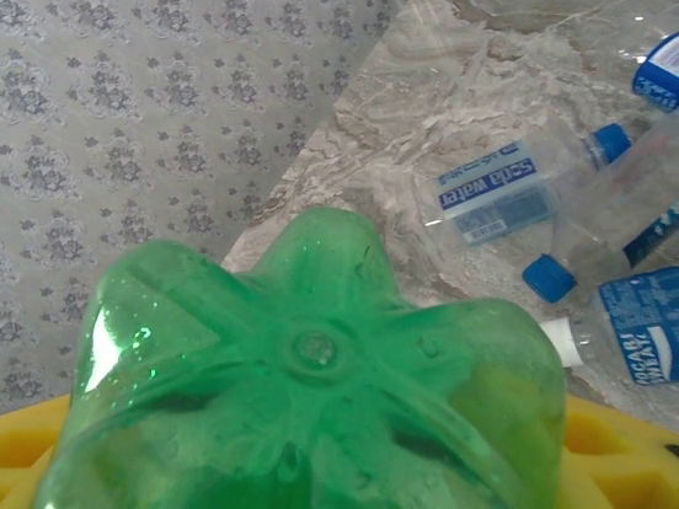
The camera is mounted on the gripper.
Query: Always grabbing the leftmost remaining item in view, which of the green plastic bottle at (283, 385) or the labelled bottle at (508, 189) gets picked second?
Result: the labelled bottle
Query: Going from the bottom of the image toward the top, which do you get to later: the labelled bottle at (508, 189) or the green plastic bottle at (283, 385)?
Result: the labelled bottle
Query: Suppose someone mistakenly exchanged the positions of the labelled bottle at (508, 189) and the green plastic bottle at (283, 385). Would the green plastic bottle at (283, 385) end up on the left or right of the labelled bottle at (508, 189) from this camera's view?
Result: right
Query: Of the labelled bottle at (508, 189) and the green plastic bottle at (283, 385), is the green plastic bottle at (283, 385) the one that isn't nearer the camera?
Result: no
